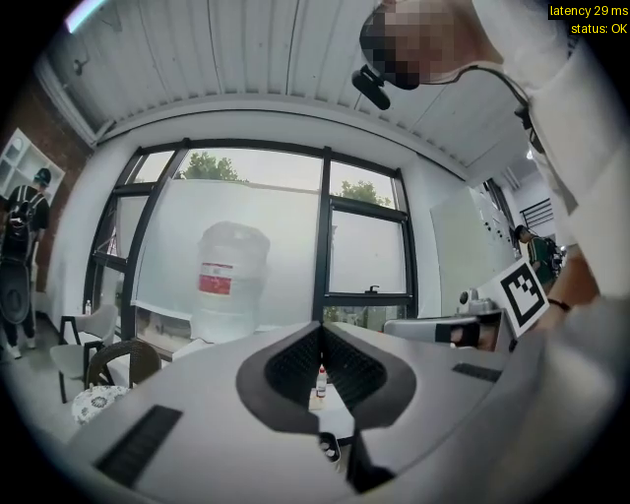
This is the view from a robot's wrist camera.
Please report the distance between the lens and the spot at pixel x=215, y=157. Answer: I'd say 1.25 m.
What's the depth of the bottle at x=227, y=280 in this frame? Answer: It's 0.45 m away.
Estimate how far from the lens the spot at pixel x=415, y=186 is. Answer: I'd estimate 1.34 m.
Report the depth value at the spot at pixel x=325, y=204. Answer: 1.23 m, roughly.
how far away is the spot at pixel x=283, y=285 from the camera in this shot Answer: Approximately 1.08 m.
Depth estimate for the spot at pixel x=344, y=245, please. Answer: Approximately 1.22 m.
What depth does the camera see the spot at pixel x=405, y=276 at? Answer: I'd estimate 1.28 m.
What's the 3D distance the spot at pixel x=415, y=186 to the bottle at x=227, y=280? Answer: I'd say 1.79 m.
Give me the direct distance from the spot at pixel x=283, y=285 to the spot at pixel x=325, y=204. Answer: The distance is about 0.75 m.
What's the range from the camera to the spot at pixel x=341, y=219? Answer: Looks like 1.28 m.
